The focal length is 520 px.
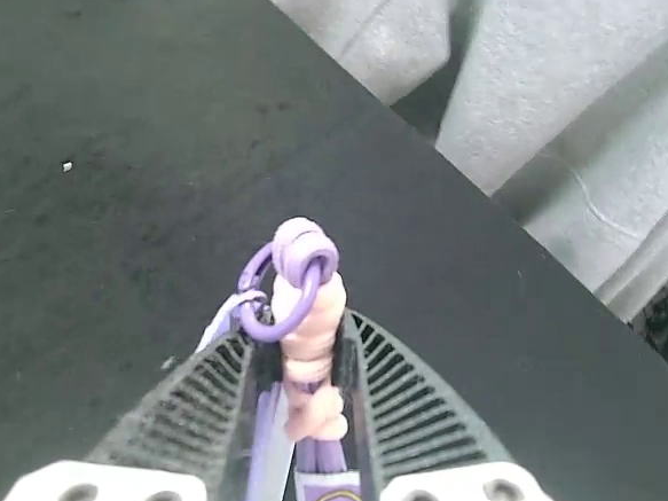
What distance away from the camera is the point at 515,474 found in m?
0.080

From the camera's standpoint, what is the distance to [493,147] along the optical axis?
22.40 inches

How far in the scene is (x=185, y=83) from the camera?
0.460m

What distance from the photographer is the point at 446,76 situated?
58.2 centimetres

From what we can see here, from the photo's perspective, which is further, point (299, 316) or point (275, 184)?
point (275, 184)

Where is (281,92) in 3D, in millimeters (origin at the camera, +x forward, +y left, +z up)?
(479, 49, 146)

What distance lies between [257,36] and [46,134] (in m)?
0.216

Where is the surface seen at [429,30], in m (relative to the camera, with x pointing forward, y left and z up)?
(0.530, -0.098, 0.226)

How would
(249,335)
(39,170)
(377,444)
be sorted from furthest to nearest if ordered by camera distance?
1. (39,170)
2. (249,335)
3. (377,444)

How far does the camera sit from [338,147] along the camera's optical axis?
0.462 meters

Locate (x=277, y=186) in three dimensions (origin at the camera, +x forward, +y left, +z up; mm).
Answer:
(430, 47, 53)

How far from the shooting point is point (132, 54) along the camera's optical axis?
463 millimetres

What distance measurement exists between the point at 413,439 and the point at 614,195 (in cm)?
58.6

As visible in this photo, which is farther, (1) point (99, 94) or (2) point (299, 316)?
(1) point (99, 94)

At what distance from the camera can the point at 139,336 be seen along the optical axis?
0.353m

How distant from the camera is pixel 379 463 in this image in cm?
8.6

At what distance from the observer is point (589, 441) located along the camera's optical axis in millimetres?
388

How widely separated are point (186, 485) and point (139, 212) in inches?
13.70

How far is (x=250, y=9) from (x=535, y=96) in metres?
0.298

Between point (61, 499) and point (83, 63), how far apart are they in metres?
0.457

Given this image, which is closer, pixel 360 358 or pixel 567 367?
pixel 360 358

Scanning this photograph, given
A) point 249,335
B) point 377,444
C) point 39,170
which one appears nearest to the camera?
point 377,444
